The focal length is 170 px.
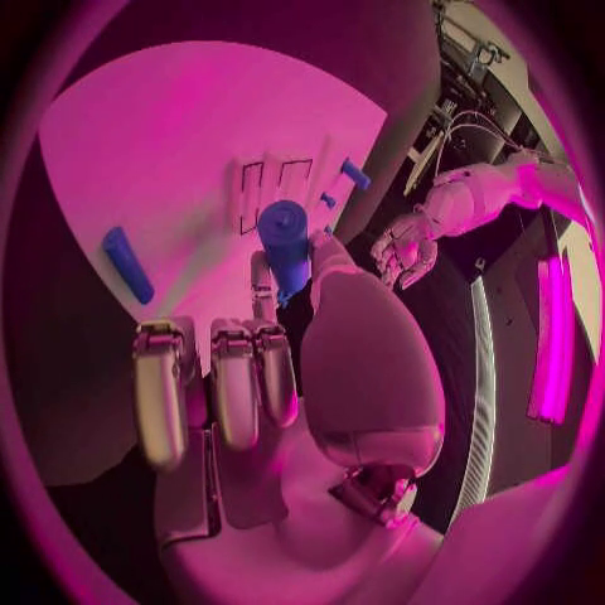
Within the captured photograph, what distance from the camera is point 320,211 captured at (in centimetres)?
25.5

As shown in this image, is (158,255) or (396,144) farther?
(396,144)

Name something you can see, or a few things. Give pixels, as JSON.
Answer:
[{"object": "longer blue bar", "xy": [127, 264]}]

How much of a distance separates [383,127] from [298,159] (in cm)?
24.2

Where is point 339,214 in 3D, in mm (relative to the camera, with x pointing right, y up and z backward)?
(92, 155, -347)

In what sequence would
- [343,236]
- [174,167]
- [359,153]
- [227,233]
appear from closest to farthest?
[174,167], [227,233], [359,153], [343,236]

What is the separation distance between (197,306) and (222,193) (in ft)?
0.350

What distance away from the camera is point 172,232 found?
0.099 m

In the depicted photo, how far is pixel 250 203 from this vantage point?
12.8cm

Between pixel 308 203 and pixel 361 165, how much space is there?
0.469ft

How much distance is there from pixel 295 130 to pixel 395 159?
459mm

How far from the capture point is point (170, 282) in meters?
0.122

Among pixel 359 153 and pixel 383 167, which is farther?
pixel 383 167

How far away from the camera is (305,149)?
0.146 m

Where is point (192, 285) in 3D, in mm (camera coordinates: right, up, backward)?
(-103, 13, -146)

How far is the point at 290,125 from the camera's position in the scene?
0.115 meters

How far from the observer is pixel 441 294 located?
1.294m

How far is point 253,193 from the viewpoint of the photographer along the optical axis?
0.405ft
